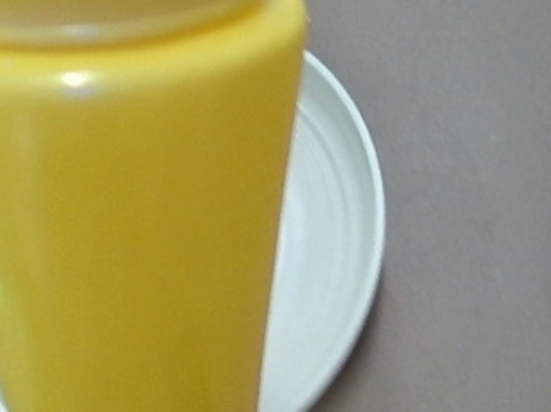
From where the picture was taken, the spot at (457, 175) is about 27.4 cm away.
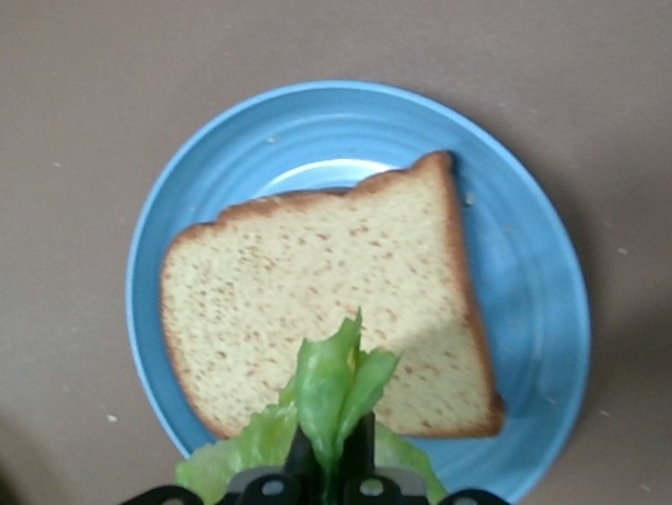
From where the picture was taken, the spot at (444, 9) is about 22.9 cm away.
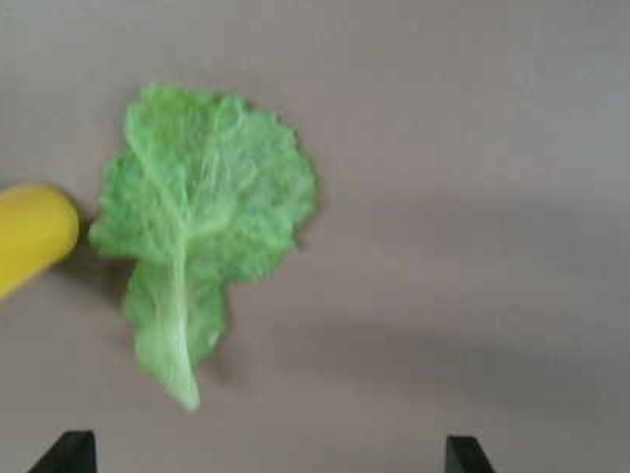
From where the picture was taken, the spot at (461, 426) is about 37.9 cm away.
